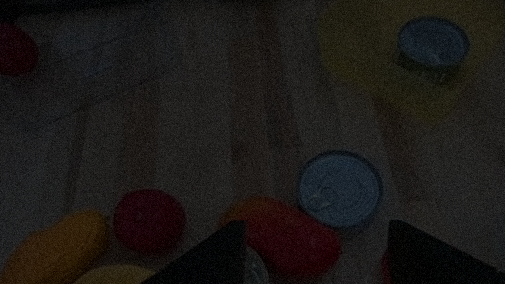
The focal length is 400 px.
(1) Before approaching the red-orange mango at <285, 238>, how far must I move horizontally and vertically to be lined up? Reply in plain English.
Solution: 6 mm to the left and 125 mm down in the tool frame.
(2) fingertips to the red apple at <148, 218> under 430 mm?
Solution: yes
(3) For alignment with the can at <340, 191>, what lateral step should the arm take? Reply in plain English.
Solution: About 49 mm to the right.
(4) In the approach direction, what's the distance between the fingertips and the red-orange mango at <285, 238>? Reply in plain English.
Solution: Something like 214 mm.
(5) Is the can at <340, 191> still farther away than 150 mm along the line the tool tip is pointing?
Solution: yes
